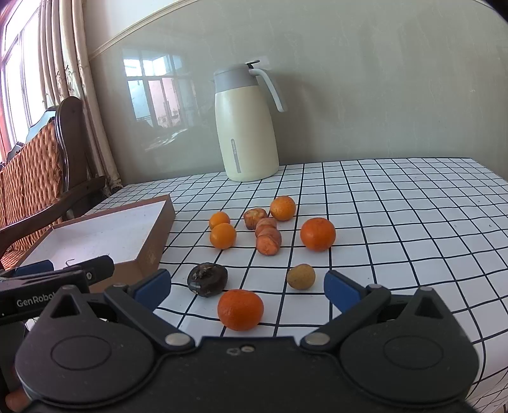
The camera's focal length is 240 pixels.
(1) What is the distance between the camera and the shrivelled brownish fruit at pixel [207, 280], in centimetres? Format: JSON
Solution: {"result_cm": 23.1}
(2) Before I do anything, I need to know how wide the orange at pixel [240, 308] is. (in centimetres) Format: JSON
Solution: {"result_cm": 3.8}
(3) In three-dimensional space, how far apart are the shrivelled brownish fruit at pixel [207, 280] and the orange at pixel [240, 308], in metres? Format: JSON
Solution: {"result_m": 0.063}
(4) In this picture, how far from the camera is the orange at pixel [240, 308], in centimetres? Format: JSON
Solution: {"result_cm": 18.0}
